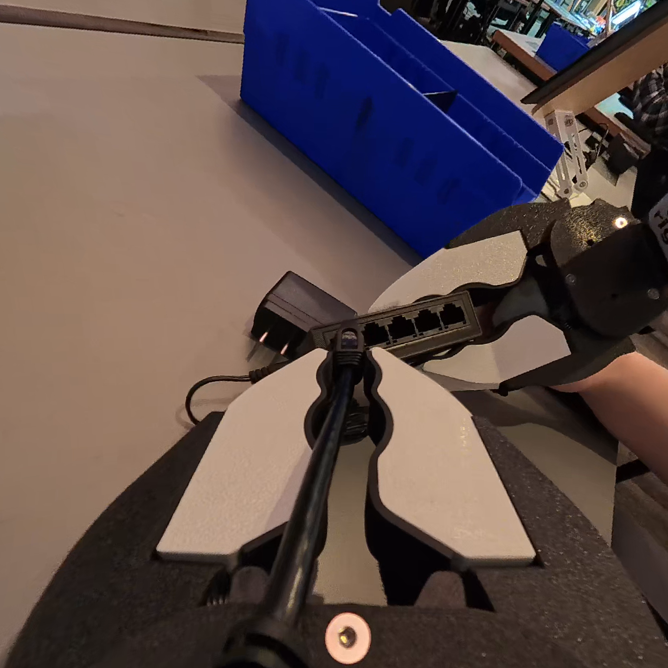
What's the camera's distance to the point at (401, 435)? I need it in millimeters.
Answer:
Approximately 86 millimeters.
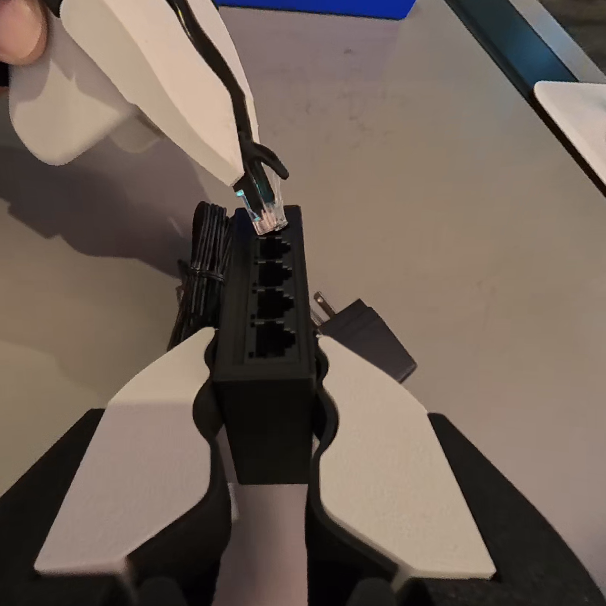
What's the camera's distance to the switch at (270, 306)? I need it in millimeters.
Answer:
Approximately 120 millimeters.
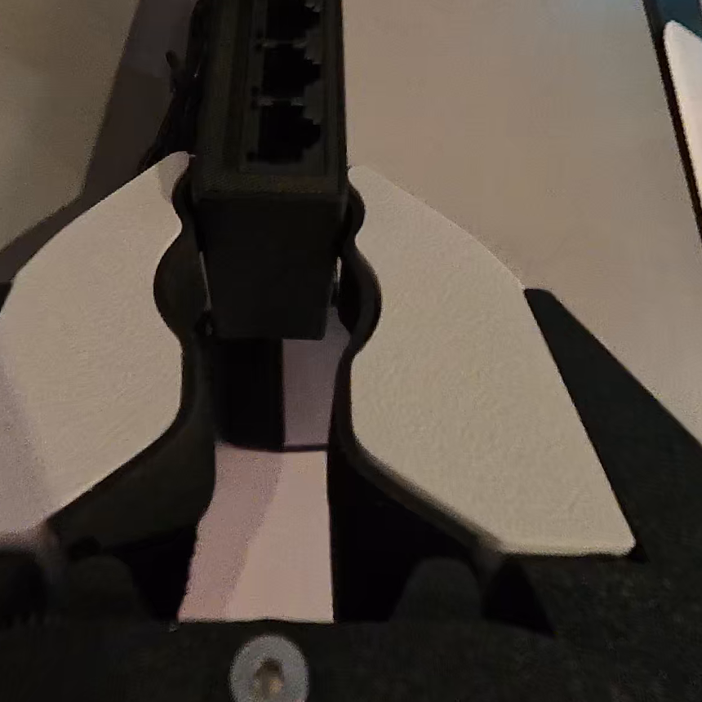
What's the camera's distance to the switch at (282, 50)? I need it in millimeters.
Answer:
Approximately 106 millimeters.
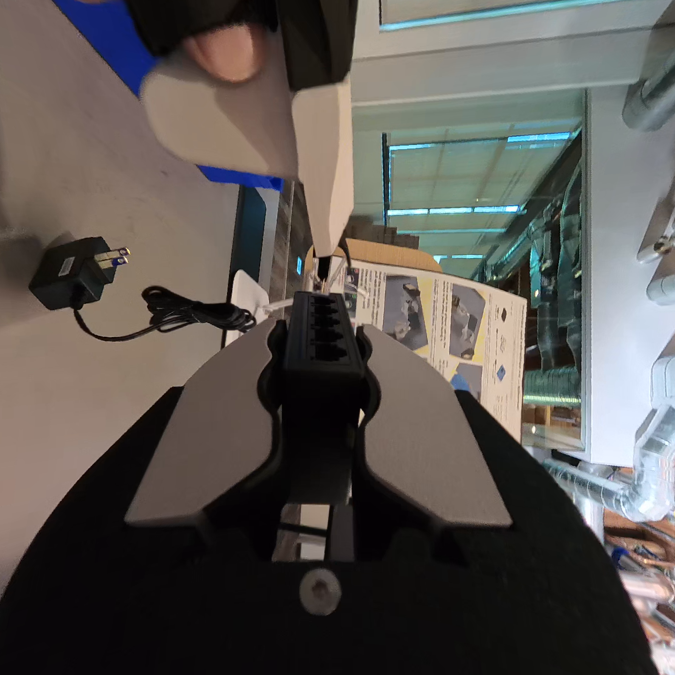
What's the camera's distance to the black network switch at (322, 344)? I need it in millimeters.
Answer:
Approximately 107 millimeters.
